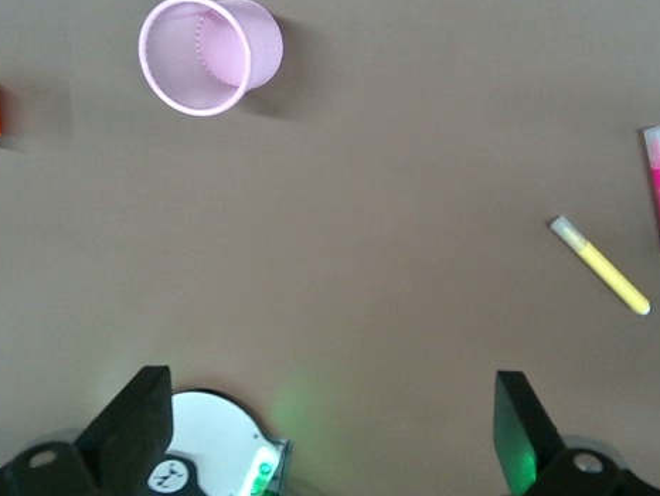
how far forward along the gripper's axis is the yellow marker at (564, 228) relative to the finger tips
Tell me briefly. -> Around 35.3 centimeters forward.
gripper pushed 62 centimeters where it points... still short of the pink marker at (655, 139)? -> no
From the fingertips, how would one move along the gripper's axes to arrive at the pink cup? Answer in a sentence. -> It's 14.2 centimeters to the left, 16.5 centimeters up and 35.9 centimeters forward.
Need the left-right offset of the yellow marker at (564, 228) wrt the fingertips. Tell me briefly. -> 19.5 centimeters to the right.
